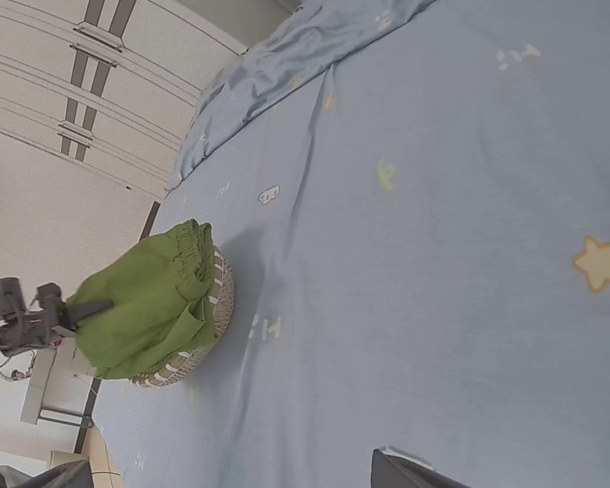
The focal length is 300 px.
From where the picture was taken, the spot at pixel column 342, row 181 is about 40.3 cm away.
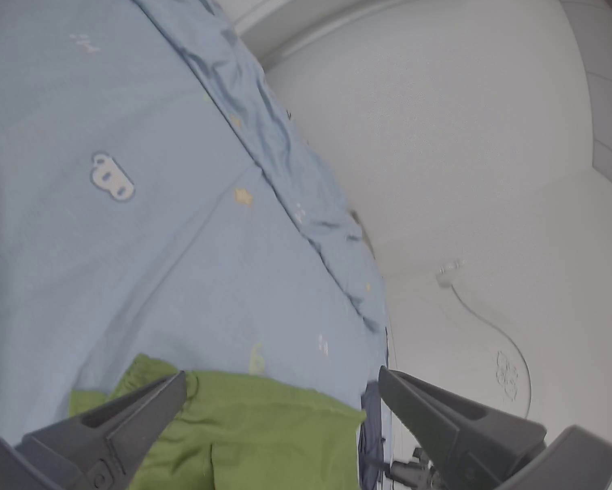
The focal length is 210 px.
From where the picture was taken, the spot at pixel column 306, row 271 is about 42.6 cm away.
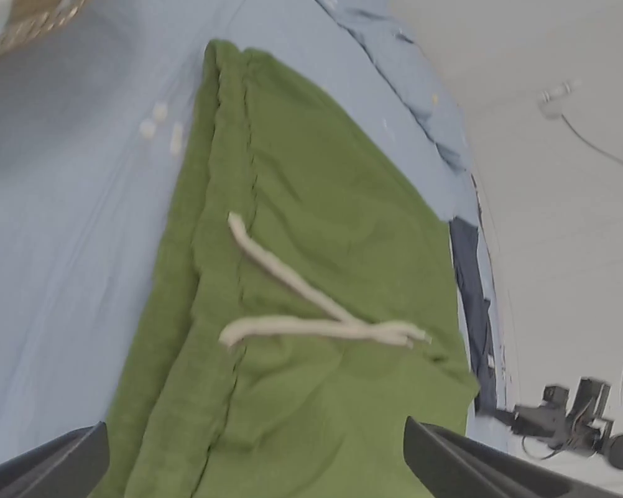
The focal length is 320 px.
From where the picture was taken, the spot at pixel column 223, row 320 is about 14.5 cm away.
